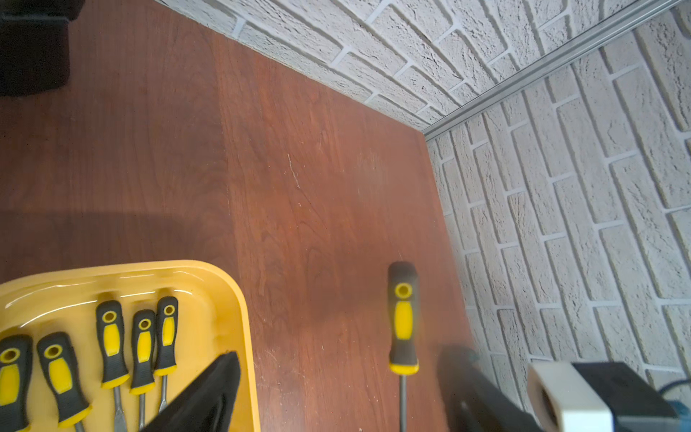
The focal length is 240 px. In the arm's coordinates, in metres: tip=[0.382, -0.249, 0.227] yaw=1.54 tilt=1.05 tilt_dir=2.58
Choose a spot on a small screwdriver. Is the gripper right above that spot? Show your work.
Small screwdriver: at (54, 347)
Where the gripper would land: (201, 338)
Error right in the image ≈ -0.100 m
Error up in the image ≈ -0.002 m
Image right, in the arm's axes = (cos(yaw), sin(yaw)) = (cos(1.54), sin(1.54)) = (0.031, 1.000)
Image up, in the arm's axes = (-sin(yaw), cos(yaw)) = (-1.000, 0.031)
Move = error right × image right + error up × image up = -0.100 × (0.031, 1.000) + (-0.002) × (-1.000, 0.031) = (-0.001, -0.100) m
New position = tip + move = (0.382, -0.249) + (-0.001, -0.100) = (0.381, -0.349) m
Distance to move = √((-0.001)² + (-0.100)²) = 0.100 m
Lined up (within 0.02 m)? 0.100 ≥ 0.02, so no
